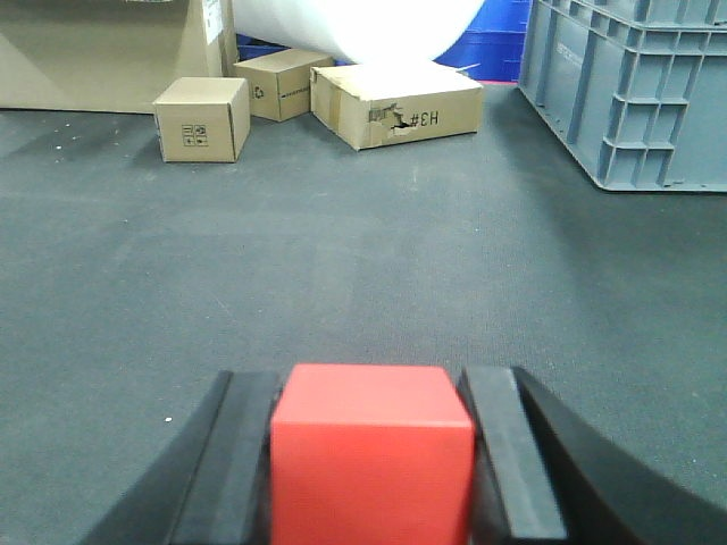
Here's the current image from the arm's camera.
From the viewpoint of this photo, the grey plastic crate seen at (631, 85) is 72 cm away.
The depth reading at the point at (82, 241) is 68 cm.
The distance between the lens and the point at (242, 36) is 134 cm.
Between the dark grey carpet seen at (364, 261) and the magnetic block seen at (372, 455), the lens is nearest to the magnetic block.
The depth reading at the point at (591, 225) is 71 cm.
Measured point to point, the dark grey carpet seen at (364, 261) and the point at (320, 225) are 10 cm apart.
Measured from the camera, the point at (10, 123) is 104 cm away.
